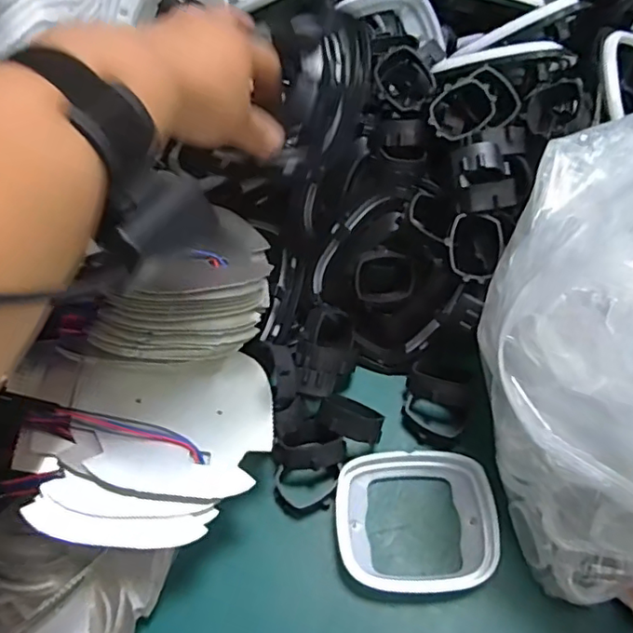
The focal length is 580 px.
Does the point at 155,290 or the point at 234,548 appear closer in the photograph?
the point at 155,290

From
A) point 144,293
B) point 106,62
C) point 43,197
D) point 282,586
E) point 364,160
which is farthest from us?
point 364,160

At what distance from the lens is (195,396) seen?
37.5 centimetres

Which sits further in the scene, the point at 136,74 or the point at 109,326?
the point at 109,326

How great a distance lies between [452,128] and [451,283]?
11.7 cm

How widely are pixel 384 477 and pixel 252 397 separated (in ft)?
0.371

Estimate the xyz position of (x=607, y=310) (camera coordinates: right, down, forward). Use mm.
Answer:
(138, -3, 273)

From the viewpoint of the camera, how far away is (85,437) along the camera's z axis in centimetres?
32.9

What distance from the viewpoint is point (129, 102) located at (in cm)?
25.2

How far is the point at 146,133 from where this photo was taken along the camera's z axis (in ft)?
0.854

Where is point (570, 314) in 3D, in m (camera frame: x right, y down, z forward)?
(0.126, -0.001, 0.285)

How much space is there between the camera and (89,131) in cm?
23.5

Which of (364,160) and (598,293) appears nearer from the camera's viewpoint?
(598,293)

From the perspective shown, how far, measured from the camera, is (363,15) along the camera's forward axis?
0.522 meters

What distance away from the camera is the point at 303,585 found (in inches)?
15.41

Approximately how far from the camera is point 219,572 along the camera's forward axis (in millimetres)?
390

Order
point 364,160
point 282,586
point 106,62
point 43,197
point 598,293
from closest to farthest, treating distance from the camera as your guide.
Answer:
point 43,197, point 106,62, point 598,293, point 282,586, point 364,160

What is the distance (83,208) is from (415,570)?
30.6cm

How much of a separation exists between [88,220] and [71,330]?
124mm

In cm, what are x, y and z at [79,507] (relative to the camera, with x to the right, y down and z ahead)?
(-13.3, 10.7, 32.3)

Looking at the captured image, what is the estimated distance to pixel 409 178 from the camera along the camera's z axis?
1.384 feet

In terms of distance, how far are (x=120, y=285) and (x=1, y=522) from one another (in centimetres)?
17.4

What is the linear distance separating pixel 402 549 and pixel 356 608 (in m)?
0.048
